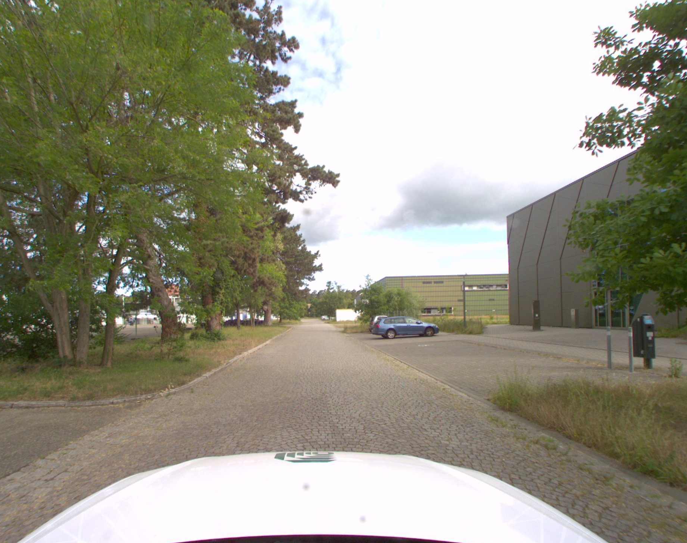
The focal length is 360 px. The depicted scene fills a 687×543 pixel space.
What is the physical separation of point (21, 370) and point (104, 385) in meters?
3.32

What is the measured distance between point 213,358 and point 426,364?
7245 millimetres

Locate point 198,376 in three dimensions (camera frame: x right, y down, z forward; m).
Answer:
(-3.90, 2.76, 9.02)

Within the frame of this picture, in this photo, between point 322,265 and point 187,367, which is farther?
point 322,265

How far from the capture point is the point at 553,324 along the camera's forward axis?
2934 cm

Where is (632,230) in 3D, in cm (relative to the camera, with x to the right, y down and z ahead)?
(379, -49, 546)

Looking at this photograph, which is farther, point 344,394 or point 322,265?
point 322,265

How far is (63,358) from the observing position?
8.45 metres

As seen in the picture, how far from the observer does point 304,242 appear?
159ft

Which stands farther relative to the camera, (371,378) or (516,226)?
(516,226)

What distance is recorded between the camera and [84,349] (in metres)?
8.78

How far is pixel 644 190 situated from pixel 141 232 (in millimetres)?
8098

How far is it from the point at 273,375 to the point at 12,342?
22.7ft

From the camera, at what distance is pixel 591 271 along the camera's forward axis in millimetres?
5338

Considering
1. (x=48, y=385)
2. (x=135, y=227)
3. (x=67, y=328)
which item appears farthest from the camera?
(x=67, y=328)

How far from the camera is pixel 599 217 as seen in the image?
554cm

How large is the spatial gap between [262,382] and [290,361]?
3.92 metres

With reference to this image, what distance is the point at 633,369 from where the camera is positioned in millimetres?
9906

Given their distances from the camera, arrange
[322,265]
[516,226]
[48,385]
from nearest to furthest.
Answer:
[48,385] → [516,226] → [322,265]

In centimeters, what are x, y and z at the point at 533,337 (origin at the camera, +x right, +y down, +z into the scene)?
(983, 353, 2026)

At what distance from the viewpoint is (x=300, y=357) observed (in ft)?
44.8

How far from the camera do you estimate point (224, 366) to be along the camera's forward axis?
11.1 meters

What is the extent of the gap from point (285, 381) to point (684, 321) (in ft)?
22.5
